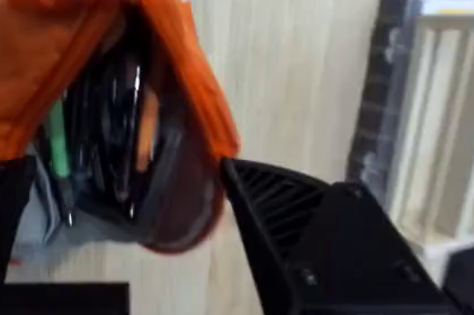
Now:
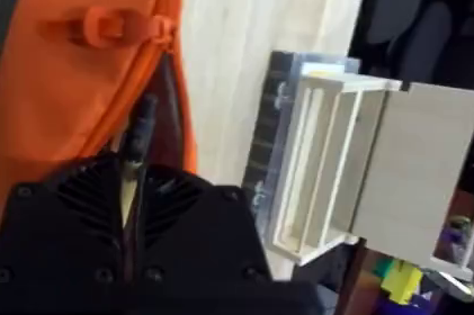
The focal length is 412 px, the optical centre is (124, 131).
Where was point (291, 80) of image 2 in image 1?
[406, 24]
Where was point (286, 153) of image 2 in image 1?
[402, 116]
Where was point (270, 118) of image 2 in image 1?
[381, 74]
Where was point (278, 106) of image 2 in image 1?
[391, 58]
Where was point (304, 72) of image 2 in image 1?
[425, 11]
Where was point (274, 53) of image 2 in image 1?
out of view
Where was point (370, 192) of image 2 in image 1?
out of view
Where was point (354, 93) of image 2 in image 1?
out of view
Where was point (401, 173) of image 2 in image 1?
out of view
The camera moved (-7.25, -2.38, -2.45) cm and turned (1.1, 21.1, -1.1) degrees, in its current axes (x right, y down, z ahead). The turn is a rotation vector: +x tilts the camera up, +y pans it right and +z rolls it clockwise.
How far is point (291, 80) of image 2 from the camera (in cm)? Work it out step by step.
Match in image 1: (406, 24)
Lens distortion: small
Corrected for the turn = (406, 24) rotated by (-1.1, -21.1, 1.1) degrees = (222, 51)
Disparity in x = 222 - 291 = -69 px
Pixels from centre = 222 - 124 = 98 px
Depth = (focal length * move right - pixels from centre * move ahead) / disparity = (412 * (-7.25) - 98 * (-2.45)) / (-69) = (-2987 - (-240.1)) / (-69) = -2746.9 / (-69) = 39.8 cm
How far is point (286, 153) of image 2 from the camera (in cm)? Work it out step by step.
Match in image 1: (402, 116)
Lens distortion: small
Corrected for the turn = (402, 116) rotated by (-1.1, -21.1, 1.1) degrees = (219, 129)
Disparity in x = 219 - 286 = -67 px
Pixels from centre = 219 - 124 = 95 px
Depth = (focal length * move right - pixels from centre * move ahead) / disparity = (412 * (-7.25) - 95 * (-2.45)) / (-67) = (-2987 - (-232.75)) / (-67) = -2754.25 / (-67) = 41.1 cm
